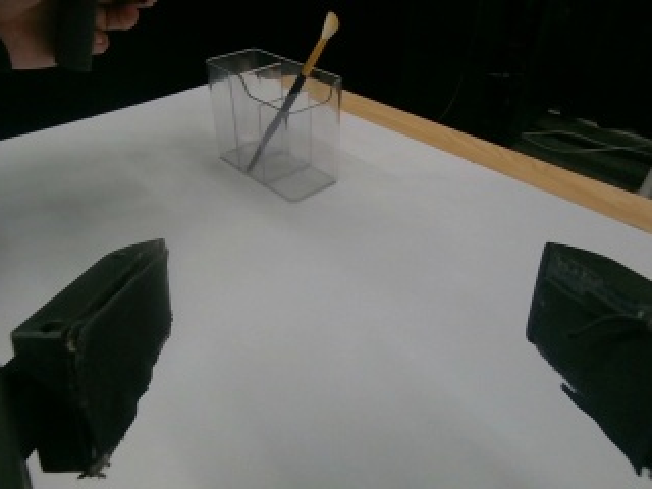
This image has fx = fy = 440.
camera to pixel (593, 223) distance pls
(a) 38.4 cm
(b) 23.1 cm
a
Depth estimate for pixel (648, 131), please.
(a) 303.8 cm
(b) 189.0 cm
b
Estimate the true distance between pixel (324, 457) and pixel (593, 231).
(a) 43.3 cm
(b) 29.4 cm
b
Give me the depth of pixel (324, 457).
(a) 59.2 cm
(b) 36.3 cm
(c) 22.2 cm
(d) 13.6 cm
c
Tell me the distance between the camera and pixel (593, 231).
(a) 96.6 cm
(b) 37.6 cm
(c) 154.9 cm
(d) 60.2 cm
b
pixel (127, 302) vs pixel (386, 412), which is further away
(a) pixel (386, 412)
(b) pixel (127, 302)
a
Checking: how far is pixel (386, 412) from pixel (648, 131)?
(a) 217.4 cm
(b) 124.0 cm
a
